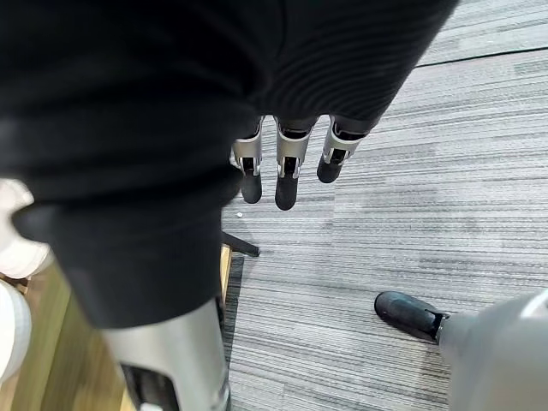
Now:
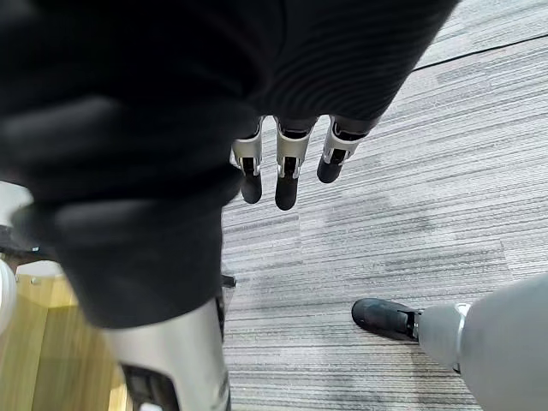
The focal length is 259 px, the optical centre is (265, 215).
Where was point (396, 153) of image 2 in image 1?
[454, 145]
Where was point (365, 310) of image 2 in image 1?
[389, 303]
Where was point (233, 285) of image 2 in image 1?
[257, 255]
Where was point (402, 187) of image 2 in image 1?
[453, 183]
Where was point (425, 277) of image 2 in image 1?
[460, 281]
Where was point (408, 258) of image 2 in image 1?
[445, 257]
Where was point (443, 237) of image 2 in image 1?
[489, 242]
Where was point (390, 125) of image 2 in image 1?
[453, 112]
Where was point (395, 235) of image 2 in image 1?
[435, 232]
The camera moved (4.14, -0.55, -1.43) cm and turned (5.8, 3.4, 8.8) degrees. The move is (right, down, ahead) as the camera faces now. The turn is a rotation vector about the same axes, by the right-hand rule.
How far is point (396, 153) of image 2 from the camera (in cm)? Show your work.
Same point in image 1: (454, 145)
Lens distortion: small
Corrected for the turn = (454, 145) rotated by (-5.8, -3.4, -8.8) degrees = (417, 150)
Shift in x = 417 − 396 = 21 px
Pixels from centre = 417 − 265 = 152 px
Depth = (focal length × move right − pixels from centre × move ahead) / shift = (259 × 4.14 − 152 × (-1.43)) / 21 = (1072.26 − (-217.36)) / 21 = 1289.62 / 21 = 61.4 cm
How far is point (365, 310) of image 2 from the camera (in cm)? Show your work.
Same point in image 1: (389, 303)
Lens distortion: small
Corrected for the turn = (389, 303) rotated by (-5.8, -3.4, -8.8) degrees = (389, 311)
Shift in x = 389 − 365 = 24 px
Pixels from centre = 389 − 265 = 124 px
Depth = (focal length × move right − pixels from centre × move ahead) / shift = (259 × 4.14 − 124 × (-1.43)) / 24 = (1072.26 − (-177.32)) / 24 = 1249.58 / 24 = 52.1 cm
